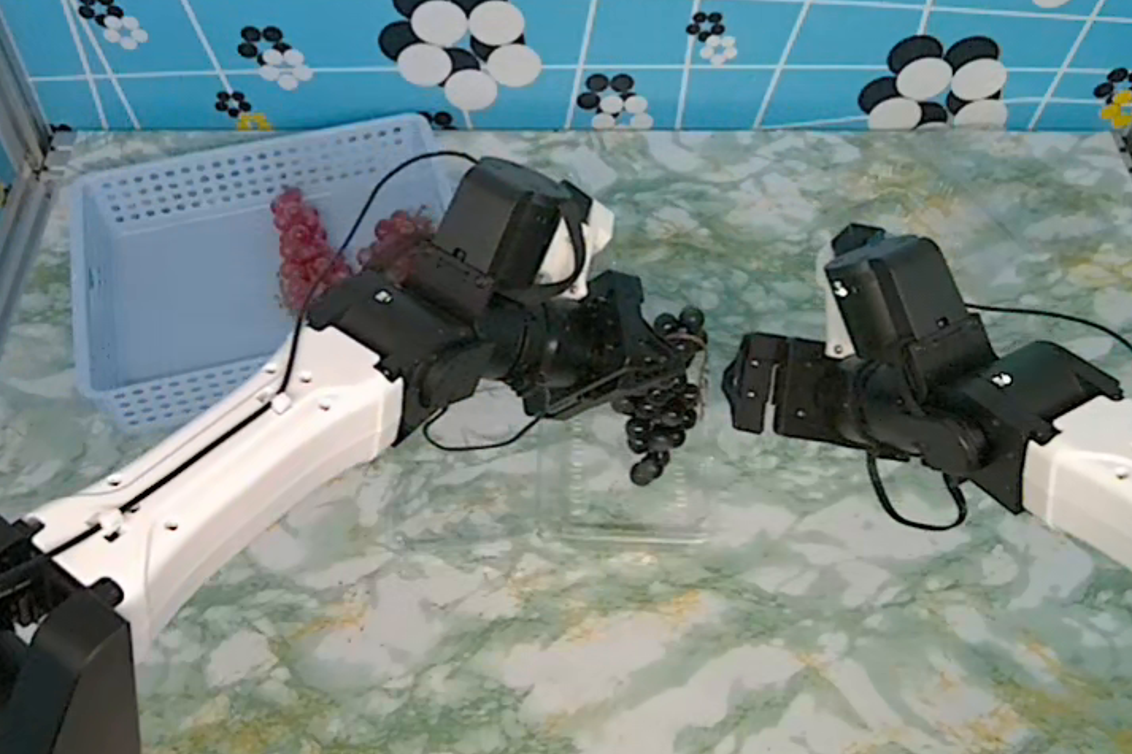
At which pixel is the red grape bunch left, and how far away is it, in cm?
(296, 221), 112.0 cm
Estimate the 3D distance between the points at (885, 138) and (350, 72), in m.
0.568
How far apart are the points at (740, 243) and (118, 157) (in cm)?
64.7
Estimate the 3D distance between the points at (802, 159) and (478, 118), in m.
0.345
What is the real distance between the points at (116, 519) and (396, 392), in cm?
14.9
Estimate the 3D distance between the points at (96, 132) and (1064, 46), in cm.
101.2
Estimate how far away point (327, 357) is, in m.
0.569
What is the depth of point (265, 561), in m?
0.935
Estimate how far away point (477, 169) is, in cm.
64.1
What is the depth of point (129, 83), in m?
1.224
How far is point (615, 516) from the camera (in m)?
0.964
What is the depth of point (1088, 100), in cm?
122.8
